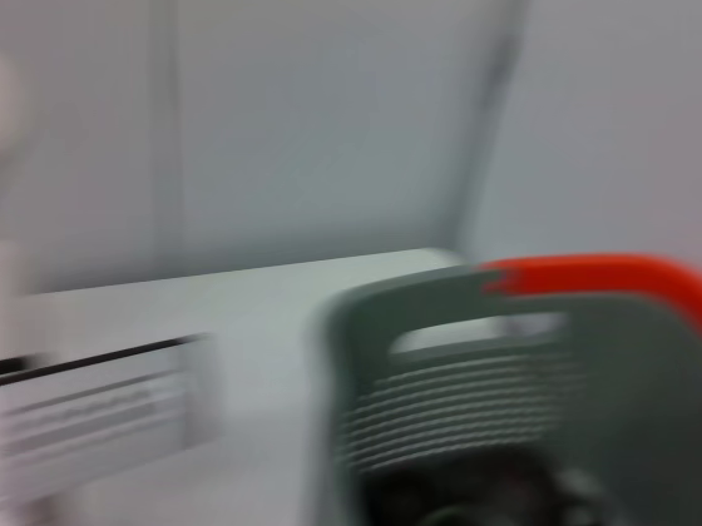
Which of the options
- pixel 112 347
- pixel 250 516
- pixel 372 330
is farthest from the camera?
pixel 112 347

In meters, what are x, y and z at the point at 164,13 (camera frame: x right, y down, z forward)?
(-0.144, -0.194, 0.598)

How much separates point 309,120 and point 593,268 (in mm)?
323

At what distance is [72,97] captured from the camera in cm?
61.5

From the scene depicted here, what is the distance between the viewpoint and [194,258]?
29.78 inches

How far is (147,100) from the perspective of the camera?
63.7cm

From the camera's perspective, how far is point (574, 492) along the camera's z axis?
1.755 feet

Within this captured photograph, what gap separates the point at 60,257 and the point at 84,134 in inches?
5.20

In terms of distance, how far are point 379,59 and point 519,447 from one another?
0.355 m

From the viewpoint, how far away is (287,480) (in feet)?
1.815

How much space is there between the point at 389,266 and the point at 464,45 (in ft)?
0.729

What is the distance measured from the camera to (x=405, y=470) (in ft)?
1.740

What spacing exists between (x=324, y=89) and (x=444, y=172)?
0.169 metres

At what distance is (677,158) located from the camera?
56.7cm

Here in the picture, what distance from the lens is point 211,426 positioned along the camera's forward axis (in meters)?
0.588

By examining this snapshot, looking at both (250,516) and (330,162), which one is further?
(330,162)

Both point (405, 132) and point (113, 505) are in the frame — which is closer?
point (113, 505)

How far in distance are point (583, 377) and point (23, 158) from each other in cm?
47.7

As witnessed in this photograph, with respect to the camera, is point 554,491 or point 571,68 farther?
point 571,68

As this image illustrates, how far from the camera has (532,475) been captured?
1.723ft

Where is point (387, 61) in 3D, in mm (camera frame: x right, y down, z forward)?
(33, -180, 685)

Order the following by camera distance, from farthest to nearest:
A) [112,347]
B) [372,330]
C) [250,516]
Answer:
[112,347] > [250,516] > [372,330]

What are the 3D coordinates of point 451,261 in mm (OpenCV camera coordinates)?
(105, -2, 789)
